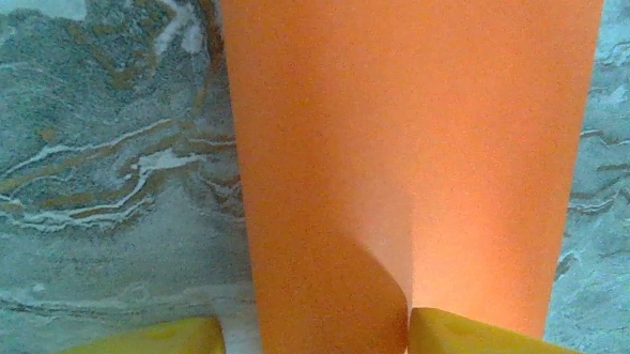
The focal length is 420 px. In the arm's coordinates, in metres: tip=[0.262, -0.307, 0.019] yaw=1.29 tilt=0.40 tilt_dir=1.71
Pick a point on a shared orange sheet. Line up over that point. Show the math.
Shared orange sheet: pixel (404, 78)
Spot straight below the gripper: (307, 332)
Error right in the picture ≈ 0.018 m
Error up in the picture ≈ 0.055 m
Picture right, in the arm's axes = (cos(yaw), sin(yaw)) = (cos(1.29), sin(1.29)) = (0.277, 0.961)
Picture up, in the arm's axes = (-sin(yaw), cos(yaw)) = (-0.961, 0.277)
Move = error right × picture right + error up × picture up = 0.018 × (0.277, 0.961) + 0.055 × (-0.961, 0.277) = (-0.048, 0.033) m
New position = tip + move = (0.262, -0.307) + (-0.048, 0.033) = (0.214, -0.274) m
Length of the move = √((-0.048)² + 0.033²) = 0.058 m
Lined up before moving (within 0.02 m)? 0.058 ≥ 0.02, so no
